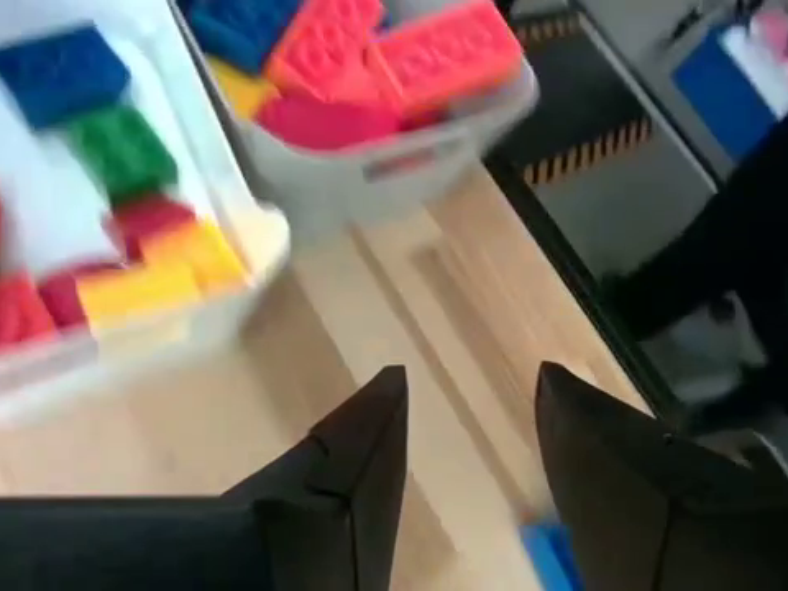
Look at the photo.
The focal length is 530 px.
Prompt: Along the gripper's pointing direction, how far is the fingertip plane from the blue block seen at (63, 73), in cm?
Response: 15.5 centimeters

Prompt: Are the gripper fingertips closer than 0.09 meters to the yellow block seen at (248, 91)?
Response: No

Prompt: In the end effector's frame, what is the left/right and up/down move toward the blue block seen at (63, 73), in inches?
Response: 6.6 inches left; 2.8 inches up

